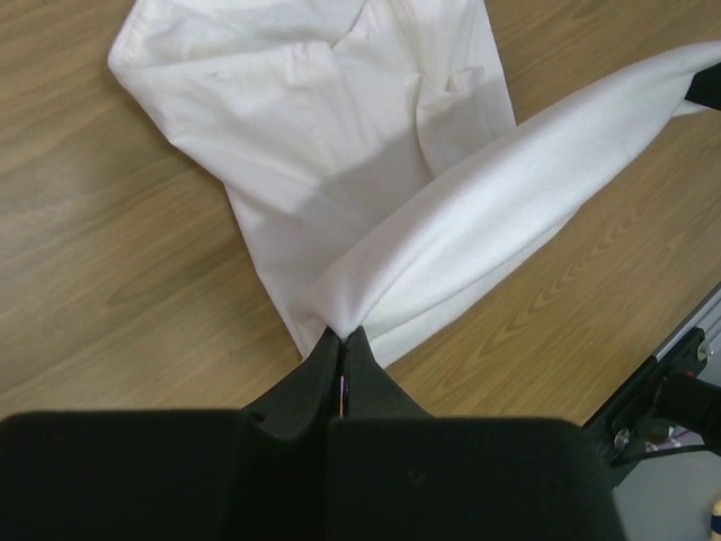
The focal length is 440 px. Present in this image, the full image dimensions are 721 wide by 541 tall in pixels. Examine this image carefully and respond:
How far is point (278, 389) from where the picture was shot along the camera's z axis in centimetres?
8.9

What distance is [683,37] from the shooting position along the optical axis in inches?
17.22

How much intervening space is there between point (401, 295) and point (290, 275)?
13.6 centimetres

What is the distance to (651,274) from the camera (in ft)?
1.648

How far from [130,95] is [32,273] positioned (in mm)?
104

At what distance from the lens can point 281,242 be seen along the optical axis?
275mm

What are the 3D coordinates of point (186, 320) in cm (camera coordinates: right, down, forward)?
(-10.6, 2.7, 26.4)

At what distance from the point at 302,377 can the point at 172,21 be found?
0.219 metres

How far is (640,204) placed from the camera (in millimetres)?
463

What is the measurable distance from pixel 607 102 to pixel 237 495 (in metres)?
0.219

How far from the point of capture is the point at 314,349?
116mm

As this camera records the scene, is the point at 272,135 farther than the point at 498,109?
No

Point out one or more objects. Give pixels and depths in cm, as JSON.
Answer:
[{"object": "white shirt", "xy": [317, 125], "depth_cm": 27.0}]

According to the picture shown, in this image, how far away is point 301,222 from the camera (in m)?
0.276

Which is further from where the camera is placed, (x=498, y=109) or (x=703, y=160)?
(x=703, y=160)

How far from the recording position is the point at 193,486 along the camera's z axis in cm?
3.1

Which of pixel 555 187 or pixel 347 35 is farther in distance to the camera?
pixel 347 35

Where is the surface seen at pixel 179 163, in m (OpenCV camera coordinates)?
(-0.102, -0.062, 0.244)
